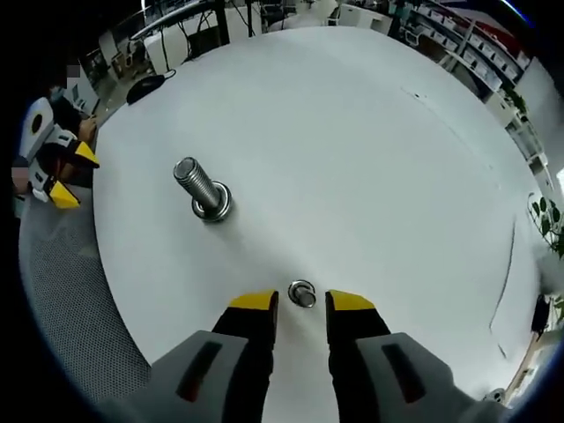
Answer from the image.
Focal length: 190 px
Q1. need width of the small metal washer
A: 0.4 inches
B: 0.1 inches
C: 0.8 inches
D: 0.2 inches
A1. C

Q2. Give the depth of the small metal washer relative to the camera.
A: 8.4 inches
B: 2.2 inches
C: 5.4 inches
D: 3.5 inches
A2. C

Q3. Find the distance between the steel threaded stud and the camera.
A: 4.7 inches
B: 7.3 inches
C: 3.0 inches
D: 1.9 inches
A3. A

